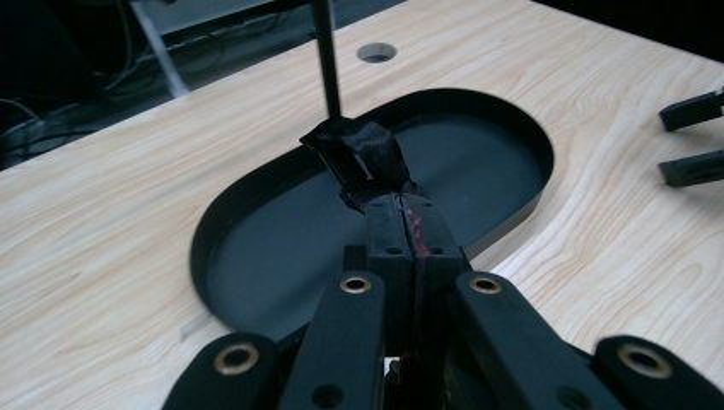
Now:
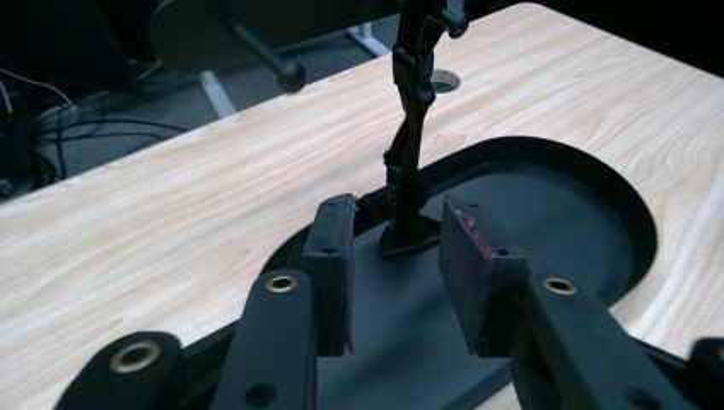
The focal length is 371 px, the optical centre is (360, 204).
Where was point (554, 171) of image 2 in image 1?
[476, 119]
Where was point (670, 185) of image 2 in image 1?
[577, 123]
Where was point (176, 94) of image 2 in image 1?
[145, 102]
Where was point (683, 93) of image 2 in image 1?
[595, 47]
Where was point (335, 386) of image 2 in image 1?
[274, 307]
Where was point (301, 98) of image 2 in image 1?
[248, 76]
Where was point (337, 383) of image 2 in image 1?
[275, 304]
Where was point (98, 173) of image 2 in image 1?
[54, 154]
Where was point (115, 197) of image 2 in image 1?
[71, 173]
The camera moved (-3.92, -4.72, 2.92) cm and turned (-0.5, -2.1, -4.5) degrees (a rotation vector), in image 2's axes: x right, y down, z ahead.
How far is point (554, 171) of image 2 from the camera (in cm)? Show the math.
Same point in image 1: (476, 119)
Lens distortion: small
Corrected for the turn = (476, 119) rotated by (0.5, 2.1, 4.5) degrees = (498, 125)
Shift in x = 498 - 554 = -56 px
Pixels from centre = 498 - 360 = 138 px
Depth = (focal length · move right - pixels from centre · move ahead) / shift = (371 · (-3.92) - 138 · 2.92) / (-56) = (-1454.32 - 402.96) / (-56) = -1857.28 / (-56) = 33.2 cm
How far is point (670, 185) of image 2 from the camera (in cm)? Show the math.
Same point in image 1: (577, 123)
Lens distortion: small
Corrected for the turn = (577, 123) rotated by (0.5, 2.1, 4.5) degrees = (602, 136)
Shift in x = 602 - 670 = -68 px
Pixels from centre = 602 - 360 = 242 px
Depth = (focal length · move right - pixels from centre · move ahead) / shift = (371 · (-3.92) - 242 · 2.92) / (-68) = (-1454.32 - 706.64) / (-68) = -2160.96 / (-68) = 31.8 cm
